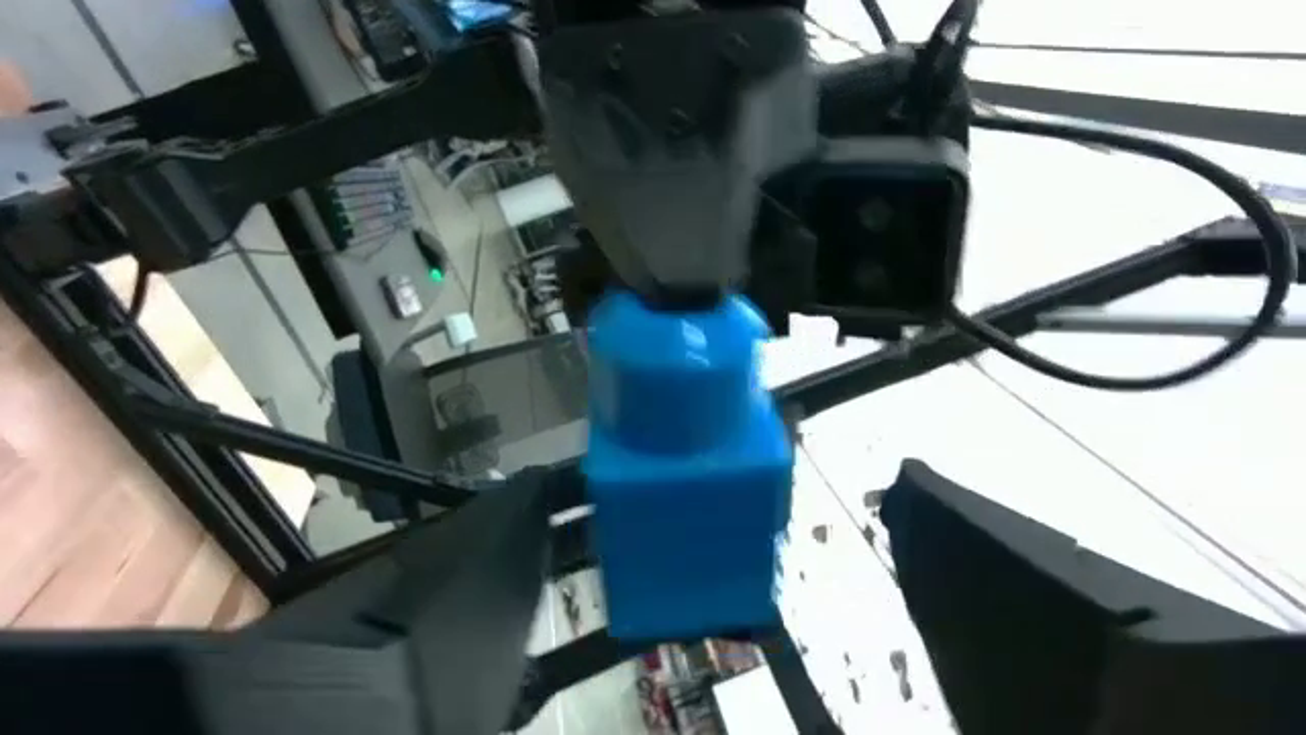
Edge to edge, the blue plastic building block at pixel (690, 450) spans 30mm.
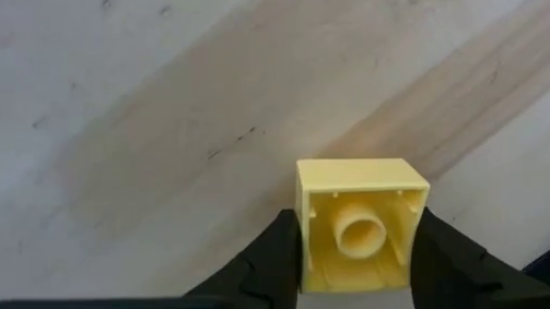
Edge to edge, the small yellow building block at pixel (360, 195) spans 29mm.
